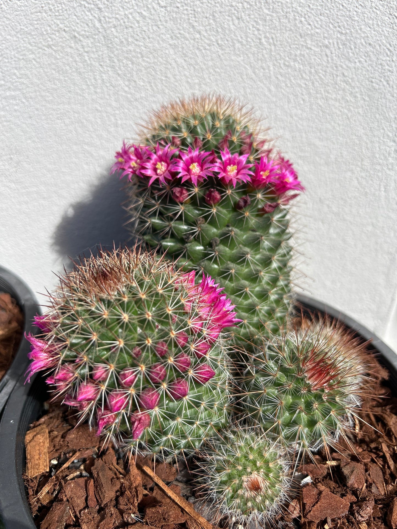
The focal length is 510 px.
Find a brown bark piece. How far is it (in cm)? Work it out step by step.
Position in the image: (37, 450)
Edge pixels: (34, 476), (38, 426)
Apparent span = sqrt((38 - 34)^2 + (476 - 426)^2) = 50 px
True span: about 2.4 cm
Distance from the camera = focal length * true span / apparent span = 510 * 2.4 / 50 = 24.5 cm
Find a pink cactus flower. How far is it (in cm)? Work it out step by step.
Position in the image: (40, 356)
Edge pixels: (29, 381), (43, 340)
Apparent span = sqrt((43 - 29)^2 + (381 - 340)^2) = 43 px
True span: about 1.8 cm
Distance from the camera = focal length * true span / apparent span = 510 * 1.8 / 43 = 21.3 cm
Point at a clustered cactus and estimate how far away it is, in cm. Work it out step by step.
Position in the image: (180, 319)
Edge pixels: (171, 106), (241, 519)
Apparent span = sqrt((241 - 171)^2 + (519 - 106)^2) = 419 px
True span: about 19.3 cm
Distance from the camera = focal length * true span / apparent span = 510 * 19.3 / 419 = 23.5 cm
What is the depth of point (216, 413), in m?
0.23
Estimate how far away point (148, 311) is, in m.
0.21
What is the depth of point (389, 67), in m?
0.31
